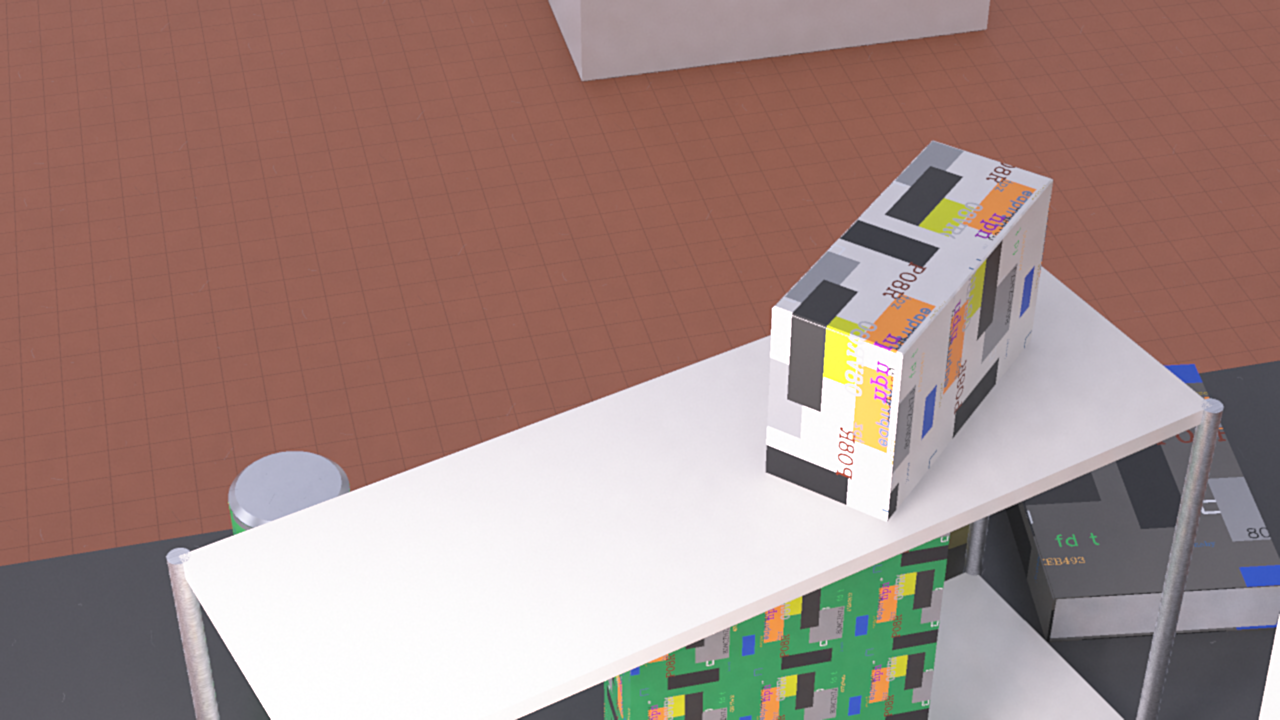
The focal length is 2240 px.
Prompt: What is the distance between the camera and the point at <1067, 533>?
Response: 4.3 feet.

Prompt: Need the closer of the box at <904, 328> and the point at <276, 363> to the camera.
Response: The box at <904, 328>.

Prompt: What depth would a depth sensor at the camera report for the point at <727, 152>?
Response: 9.8 feet.

